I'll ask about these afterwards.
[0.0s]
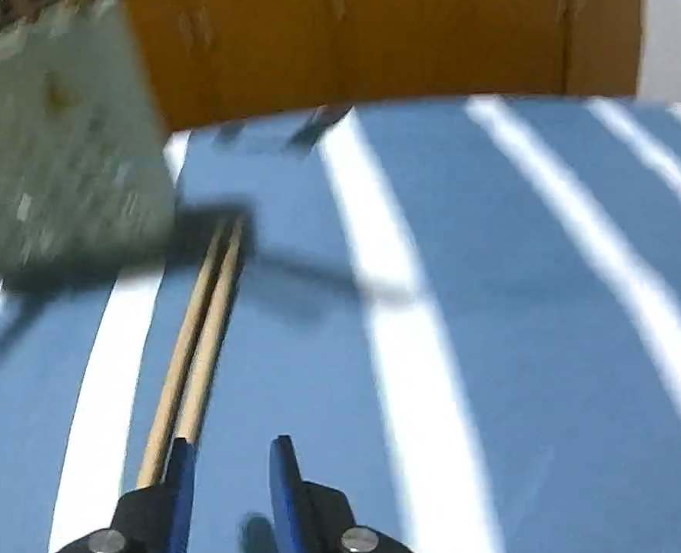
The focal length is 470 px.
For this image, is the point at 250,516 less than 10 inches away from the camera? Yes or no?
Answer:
Yes
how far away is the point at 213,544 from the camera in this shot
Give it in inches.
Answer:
5.4 inches
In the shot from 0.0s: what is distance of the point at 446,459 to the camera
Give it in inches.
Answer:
6.3 inches
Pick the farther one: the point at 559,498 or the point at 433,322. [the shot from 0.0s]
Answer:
The point at 433,322
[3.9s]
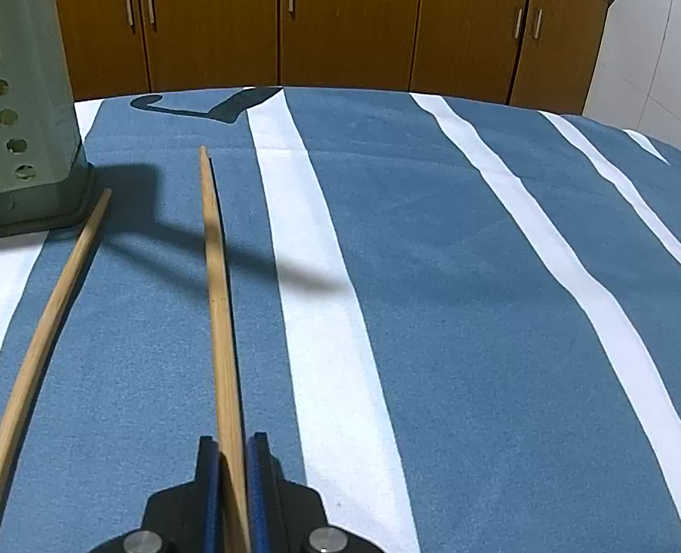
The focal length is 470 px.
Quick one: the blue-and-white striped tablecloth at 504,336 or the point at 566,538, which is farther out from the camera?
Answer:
The blue-and-white striped tablecloth at 504,336
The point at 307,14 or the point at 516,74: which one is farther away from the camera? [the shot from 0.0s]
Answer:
The point at 516,74
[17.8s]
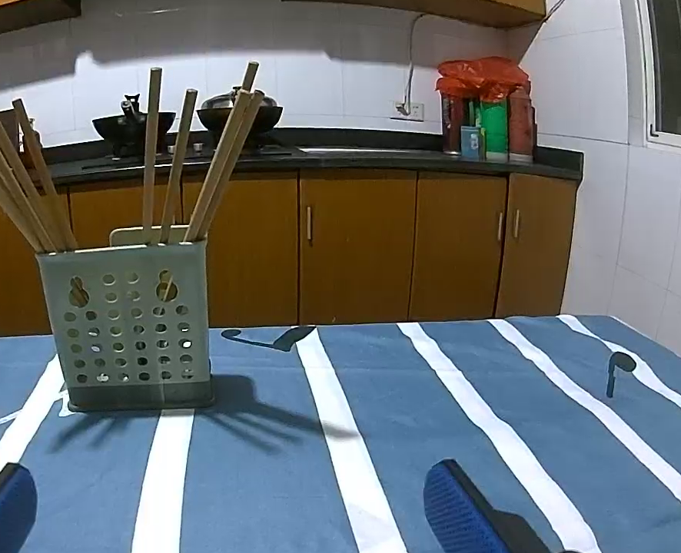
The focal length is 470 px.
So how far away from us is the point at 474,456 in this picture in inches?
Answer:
13.3 inches
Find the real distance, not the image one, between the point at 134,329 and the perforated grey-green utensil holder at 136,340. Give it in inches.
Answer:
0.4 inches
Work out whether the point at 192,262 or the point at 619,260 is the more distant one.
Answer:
The point at 619,260
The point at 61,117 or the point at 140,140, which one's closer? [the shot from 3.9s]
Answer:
The point at 61,117
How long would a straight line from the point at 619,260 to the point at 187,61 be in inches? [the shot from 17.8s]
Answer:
75.7 inches
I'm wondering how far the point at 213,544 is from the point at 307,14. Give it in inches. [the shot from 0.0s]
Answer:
54.1 inches
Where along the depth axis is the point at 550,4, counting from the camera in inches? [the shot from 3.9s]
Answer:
51.3 inches
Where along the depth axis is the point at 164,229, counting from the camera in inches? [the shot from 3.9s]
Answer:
7.8 inches
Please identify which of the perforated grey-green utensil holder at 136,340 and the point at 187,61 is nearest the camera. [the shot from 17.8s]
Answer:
The perforated grey-green utensil holder at 136,340
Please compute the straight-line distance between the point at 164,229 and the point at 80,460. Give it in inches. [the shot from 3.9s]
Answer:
4.4 inches
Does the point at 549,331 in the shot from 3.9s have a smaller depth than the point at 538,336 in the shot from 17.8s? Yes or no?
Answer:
Yes
